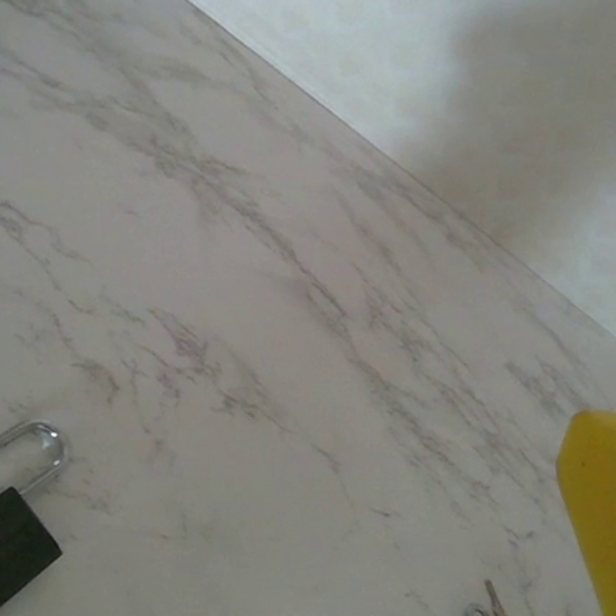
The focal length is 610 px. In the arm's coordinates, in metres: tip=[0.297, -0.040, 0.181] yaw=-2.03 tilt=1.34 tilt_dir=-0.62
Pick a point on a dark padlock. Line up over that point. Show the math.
Dark padlock: pixel (2, 548)
Going straight down, the gripper lands: left of the picture
Gap right in the picture ≈ 0.001 m
Gap up in the picture ≈ 0.026 m
Picture right, in the arm's axes = (cos(yaw), sin(yaw)) = (cos(-2.03), sin(-2.03)) = (-0.443, -0.896)
Picture up, in the arm's axes = (-sin(yaw), cos(yaw)) = (0.896, -0.443)
Move = gap right × picture right + gap up × picture up = 0.001 × (-0.443, -0.896) + 0.026 × (0.896, -0.443) = (0.023, -0.012) m
Target = tip + move = (0.297, -0.040) + (0.023, -0.012) = (0.320, -0.052) m
Length of the move = √(0.023² + (-0.012)²) = 0.026 m
Lined up before moving (within 0.02 m)? 0.026 ≥ 0.02, so no
